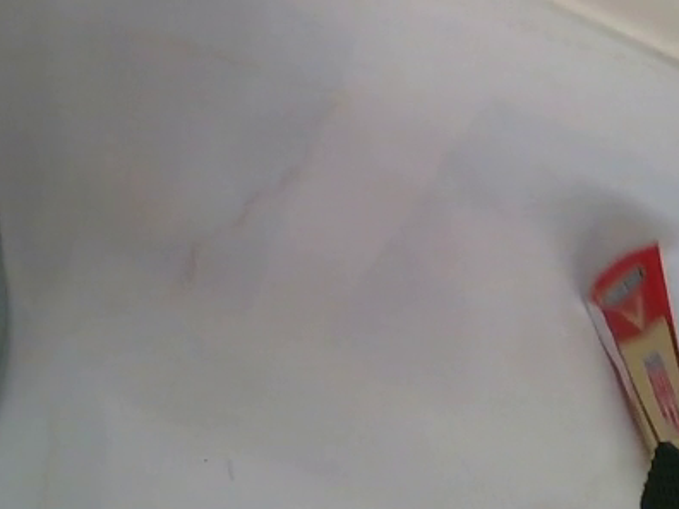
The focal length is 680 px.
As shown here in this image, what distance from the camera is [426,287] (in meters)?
0.335

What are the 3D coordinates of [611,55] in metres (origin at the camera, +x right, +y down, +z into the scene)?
(0.185, -0.136, 0.463)

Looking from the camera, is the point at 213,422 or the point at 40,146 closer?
the point at 213,422

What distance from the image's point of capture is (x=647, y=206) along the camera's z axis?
0.403 m

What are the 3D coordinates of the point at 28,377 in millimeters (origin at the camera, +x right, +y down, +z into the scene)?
(-125, 49, 264)

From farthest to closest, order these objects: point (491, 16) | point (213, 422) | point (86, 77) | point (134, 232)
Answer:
point (491, 16), point (86, 77), point (134, 232), point (213, 422)

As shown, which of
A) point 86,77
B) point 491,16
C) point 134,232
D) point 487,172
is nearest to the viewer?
point 134,232

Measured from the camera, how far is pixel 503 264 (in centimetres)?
35.5

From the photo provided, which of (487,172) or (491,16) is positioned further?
(491,16)

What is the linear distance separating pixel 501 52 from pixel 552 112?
5.2cm

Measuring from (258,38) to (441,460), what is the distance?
0.248 m

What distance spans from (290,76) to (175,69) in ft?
0.211

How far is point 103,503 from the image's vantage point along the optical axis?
0.252 metres

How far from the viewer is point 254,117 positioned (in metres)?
0.356

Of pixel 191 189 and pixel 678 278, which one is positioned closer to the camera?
pixel 678 278

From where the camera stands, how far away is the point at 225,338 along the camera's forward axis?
29.4 centimetres

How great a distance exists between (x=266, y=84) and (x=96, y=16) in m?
0.101

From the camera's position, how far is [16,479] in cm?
24.7

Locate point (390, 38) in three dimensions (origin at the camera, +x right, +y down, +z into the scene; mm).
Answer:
(31, -133, 413)

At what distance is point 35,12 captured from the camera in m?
0.349

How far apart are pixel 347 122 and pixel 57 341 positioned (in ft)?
0.623

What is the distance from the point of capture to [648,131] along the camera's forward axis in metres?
0.435

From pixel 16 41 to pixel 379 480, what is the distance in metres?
0.281
